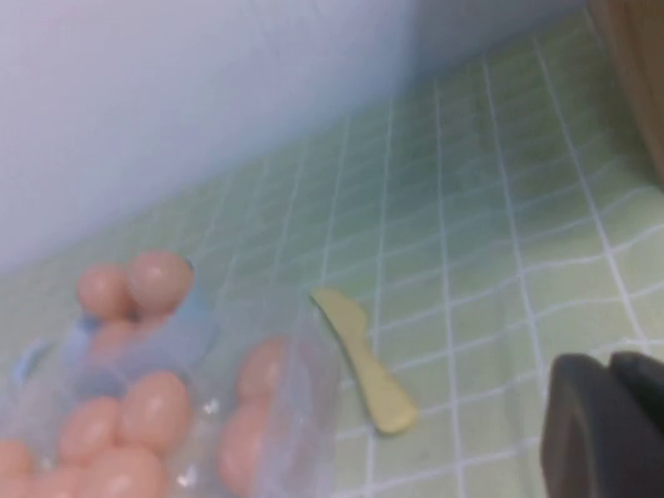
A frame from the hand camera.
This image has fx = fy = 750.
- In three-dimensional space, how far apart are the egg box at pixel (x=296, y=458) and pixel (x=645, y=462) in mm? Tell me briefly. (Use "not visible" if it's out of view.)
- Around 285mm.
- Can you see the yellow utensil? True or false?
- True
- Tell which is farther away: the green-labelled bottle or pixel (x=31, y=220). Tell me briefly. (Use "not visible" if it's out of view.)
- not visible
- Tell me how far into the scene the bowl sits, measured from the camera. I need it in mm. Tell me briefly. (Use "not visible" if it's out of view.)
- Its depth is about 475mm.
